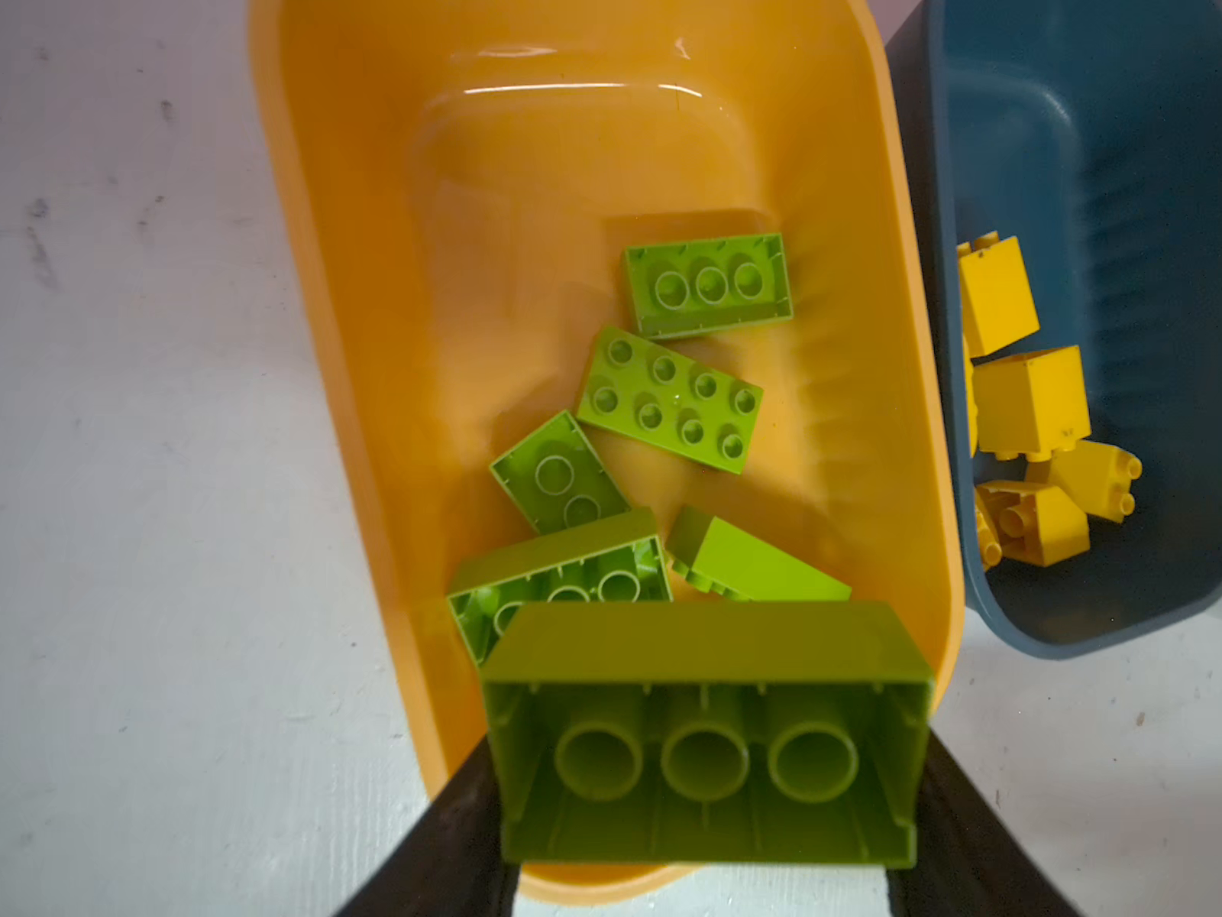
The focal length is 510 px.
**For the yellow lego located at column 1029, row 387, the stationary target, which direction must the green brick located at column 790, row 778 be moved horizontally in the image? Format: JSON**
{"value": "right"}

**depth relative to the camera, the green brick located at column 790, row 778 vs the yellow lego located at column 1029, row 387: farther or closer? Format: JSON**
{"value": "closer"}

**Toward the yellow lego located at column 1029, row 387 in the image: is the green brick located at column 790, row 778 moved up or down? Format: JSON**
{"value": "up"}

